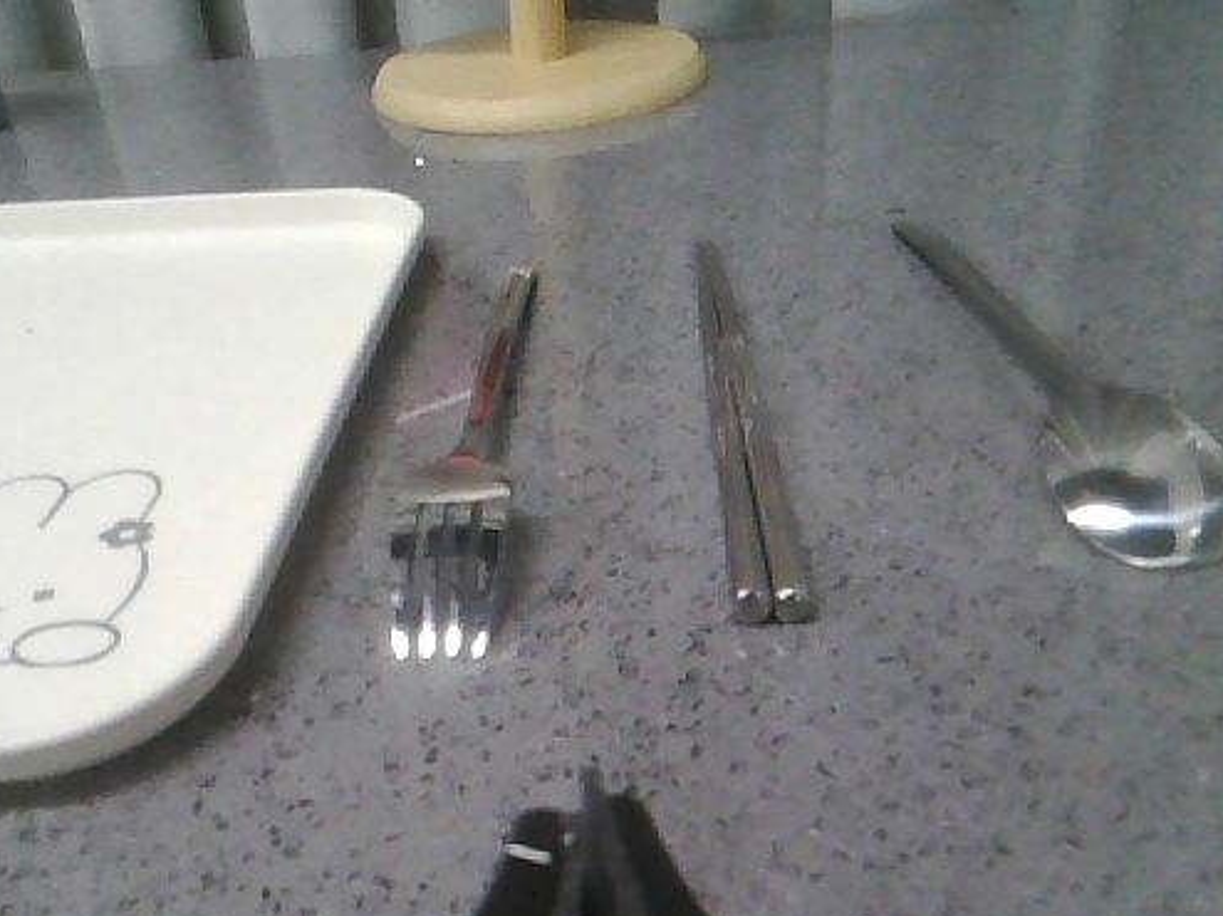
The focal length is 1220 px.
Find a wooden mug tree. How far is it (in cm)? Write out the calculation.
Location: (553, 73)
Endpoints: (384, 66), (704, 66)
Size in pixels = 704 - 384 = 320 px
Real size: about 14.5 cm
Distance from the camera = focal length * real size / size in pixels = 1220 * 14.5 / 320 = 55.3 cm
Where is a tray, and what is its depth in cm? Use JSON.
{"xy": [63, 409], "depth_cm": 31.6}
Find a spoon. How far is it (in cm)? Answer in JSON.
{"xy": [1142, 481], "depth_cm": 24.4}
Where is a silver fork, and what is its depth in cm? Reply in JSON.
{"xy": [449, 543], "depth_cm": 23.9}
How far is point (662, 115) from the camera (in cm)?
50.4
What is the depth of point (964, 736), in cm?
19.7
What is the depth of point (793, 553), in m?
0.24
